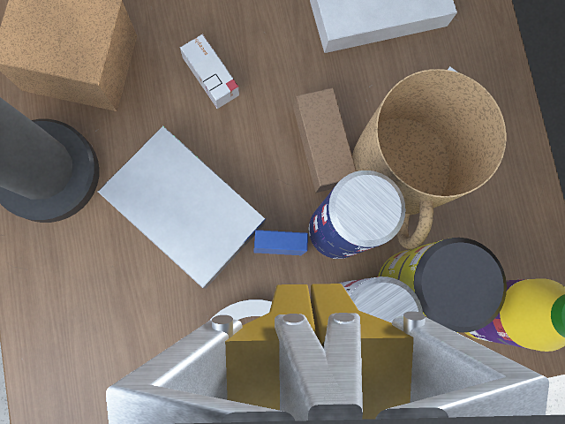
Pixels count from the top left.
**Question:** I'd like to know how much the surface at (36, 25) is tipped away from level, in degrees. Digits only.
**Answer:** 0

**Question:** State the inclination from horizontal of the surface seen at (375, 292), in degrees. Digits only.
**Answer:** 0

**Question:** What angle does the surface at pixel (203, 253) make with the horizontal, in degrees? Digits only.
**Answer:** 0

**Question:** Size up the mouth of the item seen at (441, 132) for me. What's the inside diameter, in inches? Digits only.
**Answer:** 4

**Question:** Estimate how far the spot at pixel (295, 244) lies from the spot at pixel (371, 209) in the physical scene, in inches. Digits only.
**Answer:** 4

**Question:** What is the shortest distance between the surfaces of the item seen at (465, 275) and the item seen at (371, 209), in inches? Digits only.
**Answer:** 1

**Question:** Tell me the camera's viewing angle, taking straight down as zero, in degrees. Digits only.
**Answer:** 9

